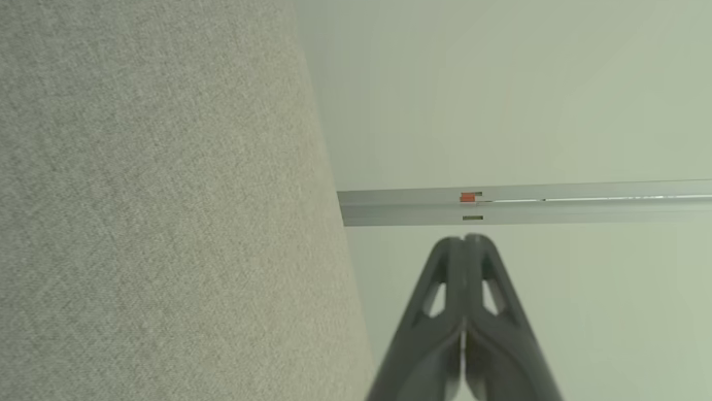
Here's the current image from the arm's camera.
Pixel x=292, y=391 is less than 0.2 m from camera, true? -> no
How much farther into the scene does pixel x=626, y=313 lie than pixel x=107, y=112 (m)? -> 0.591
In terms of distance to the camera, which is greater: pixel x=116, y=292 or pixel x=258, y=126? -> pixel x=258, y=126
Please tell me the depth of pixel x=222, y=145 as seen from the camera. In m, please. -> 0.292
Has pixel x=24, y=318 got more than 0.13 m of space between it and the camera? -> yes
I'm wondering how far pixel x=258, y=126 is from pixel x=292, y=391. In m, please. -> 0.186
